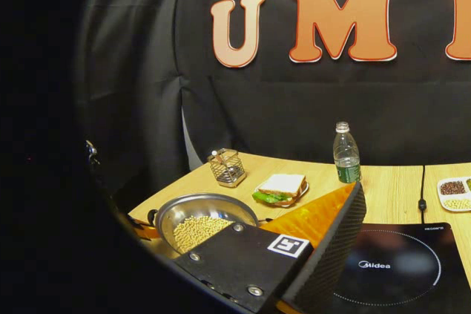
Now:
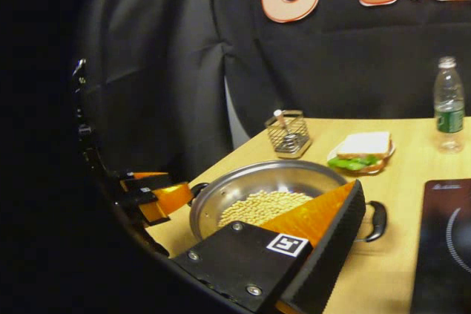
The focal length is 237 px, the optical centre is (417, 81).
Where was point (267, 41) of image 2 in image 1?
[217, 80]
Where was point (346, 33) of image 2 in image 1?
[278, 83]
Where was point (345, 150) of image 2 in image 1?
[266, 186]
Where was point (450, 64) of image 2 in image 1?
[345, 129]
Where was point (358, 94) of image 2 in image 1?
[288, 138]
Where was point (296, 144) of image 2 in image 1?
[233, 176]
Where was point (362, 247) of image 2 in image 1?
hidden
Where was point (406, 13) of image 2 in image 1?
[328, 71]
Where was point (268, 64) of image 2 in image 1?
[218, 101]
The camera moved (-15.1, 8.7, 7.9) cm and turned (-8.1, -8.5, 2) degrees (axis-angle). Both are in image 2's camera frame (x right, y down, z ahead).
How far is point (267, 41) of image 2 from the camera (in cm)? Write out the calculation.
Match in image 1: (217, 80)
Lens distortion: too large to triangulate
Depth: about 74.0 cm
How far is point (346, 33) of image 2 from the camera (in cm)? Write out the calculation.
Match in image 1: (278, 83)
Lens distortion: too large to triangulate
Depth: about 69.8 cm
